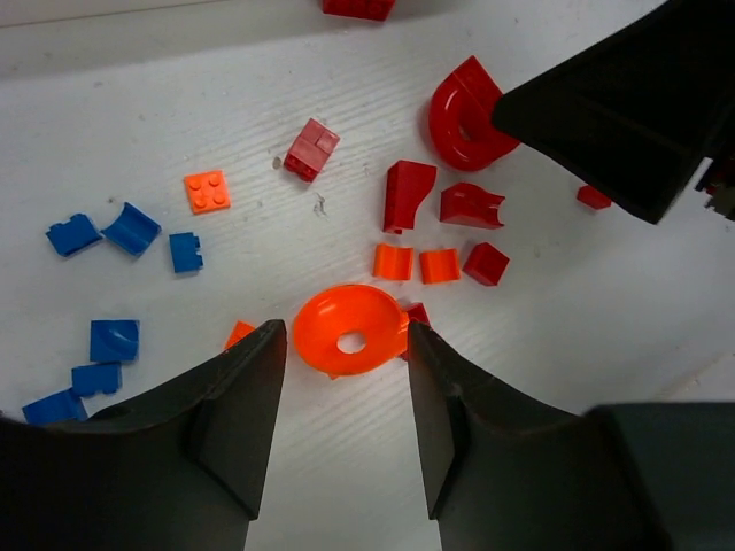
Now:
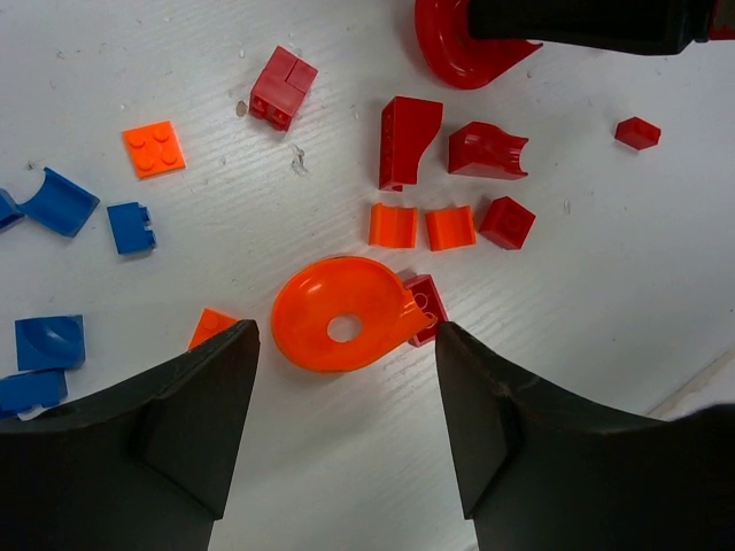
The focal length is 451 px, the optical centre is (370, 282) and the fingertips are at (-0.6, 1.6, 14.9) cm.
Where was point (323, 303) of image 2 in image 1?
[335, 321]
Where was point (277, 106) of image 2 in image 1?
[307, 163]
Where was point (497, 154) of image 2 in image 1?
[480, 208]
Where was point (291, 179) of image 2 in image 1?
[312, 220]
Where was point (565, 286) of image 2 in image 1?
[534, 319]
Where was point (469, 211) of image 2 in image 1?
[455, 253]
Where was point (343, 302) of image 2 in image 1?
[351, 321]
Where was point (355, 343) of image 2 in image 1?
[360, 355]
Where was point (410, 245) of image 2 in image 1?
[407, 278]
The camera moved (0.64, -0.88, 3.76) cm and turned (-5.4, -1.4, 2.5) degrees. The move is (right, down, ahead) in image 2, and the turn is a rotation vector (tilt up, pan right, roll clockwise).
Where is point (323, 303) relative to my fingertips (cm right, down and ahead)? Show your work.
In image 1: (335, 321)
Lens distortion: small
Corrected for the turn = (335, 321) rotated by (5.4, 1.4, -2.5) degrees = (347, 280)
Disparity in x = 347 - 323 = 24 px
Pixels from centre = 347 - 370 = -23 px
Depth = (focal length * move right - pixels from centre * move ahead) / disparity = (451 * 0.64 - (-23) * 3.76) / 24 = (288.64 - (-86.48)) / 24 = 375.12 / 24 = 15.6 cm
Right of the camera = (x - centre x) * depth / focal length = (323 - 370) * 15.6 / 451 = -1.6 cm
Down from the camera = (y - centre y) * depth / focal length = (303 - 282) * 15.6 / 451 = 0.7 cm
From the fingertips = (right, down, depth) - fingertips = (-1.6, 0.7, 15.6) - (-0.6, 1.6, 14.9) = (-1.0, -0.9, 0.7) cm
Between the fingers? maybe
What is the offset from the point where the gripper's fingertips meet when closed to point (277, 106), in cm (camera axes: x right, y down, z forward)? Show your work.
In image 1: (307, 163)
Lens distortion: small
Corrected for the turn = (307, 163) rotated by (5.4, 1.4, -2.5) degrees = (310, 119)
Disparity in x = 310 - 277 = 33 px
Pixels from centre = 310 - 370 = -60 px
Depth = (focal length * move right - pixels from centre * move ahead) / disparity = (451 * 0.64 - (-60) * 3.76) / 33 = (288.64 - (-225.6)) / 33 = 514.24 / 33 = 15.6 cm
Right of the camera = (x - centre x) * depth / focal length = (277 - 370) * 15.6 / 451 = -3.2 cm
Down from the camera = (y - centre y) * depth / focal length = (106 - 282) * 15.6 / 451 = -6.1 cm
From the fingertips = (right, down, depth) - fingertips = (-3.2, -6.1, 15.6) - (-0.6, 1.6, 14.9) = (-2.6, -7.7, 0.7) cm
Between the fingers? no
